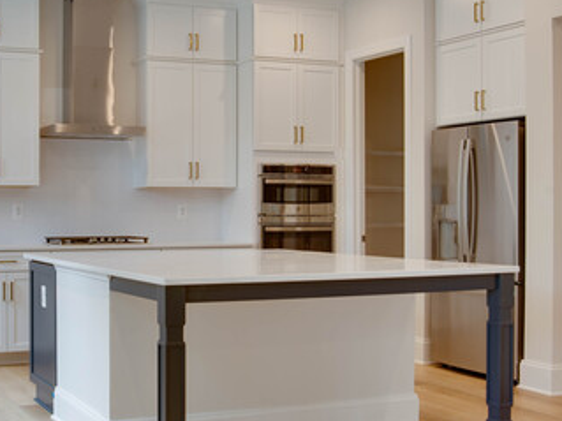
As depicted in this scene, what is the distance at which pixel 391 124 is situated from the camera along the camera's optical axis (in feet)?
25.1

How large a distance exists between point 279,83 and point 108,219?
169 cm

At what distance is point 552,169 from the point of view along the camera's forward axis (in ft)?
17.7

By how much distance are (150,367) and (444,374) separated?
8.57 feet

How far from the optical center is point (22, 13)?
20.4 feet

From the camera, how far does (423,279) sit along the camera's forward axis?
383 cm

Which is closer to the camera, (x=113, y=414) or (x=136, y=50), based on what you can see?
(x=113, y=414)

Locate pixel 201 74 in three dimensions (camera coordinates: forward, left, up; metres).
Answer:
(6.84, 0.61, 1.05)

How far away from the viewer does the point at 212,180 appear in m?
6.90

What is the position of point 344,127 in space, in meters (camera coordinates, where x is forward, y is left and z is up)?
(7.08, -0.49, 0.65)

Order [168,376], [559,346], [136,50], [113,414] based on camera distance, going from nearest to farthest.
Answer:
[168,376] → [113,414] → [559,346] → [136,50]

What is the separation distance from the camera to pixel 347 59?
7075 mm

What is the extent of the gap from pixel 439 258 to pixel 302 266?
2482 millimetres

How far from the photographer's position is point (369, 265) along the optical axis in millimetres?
3999

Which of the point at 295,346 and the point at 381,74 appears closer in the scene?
the point at 295,346

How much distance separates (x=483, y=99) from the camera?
19.3 feet

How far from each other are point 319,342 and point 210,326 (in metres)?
0.57

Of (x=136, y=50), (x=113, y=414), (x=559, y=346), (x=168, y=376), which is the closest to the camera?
(x=168, y=376)

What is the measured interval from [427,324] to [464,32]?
6.47 feet

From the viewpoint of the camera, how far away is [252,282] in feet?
11.1

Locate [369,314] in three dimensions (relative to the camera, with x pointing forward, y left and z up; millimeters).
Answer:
(4400, -419, -502)

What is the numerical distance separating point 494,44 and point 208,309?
2861mm

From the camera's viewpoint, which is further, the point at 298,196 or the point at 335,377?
the point at 298,196
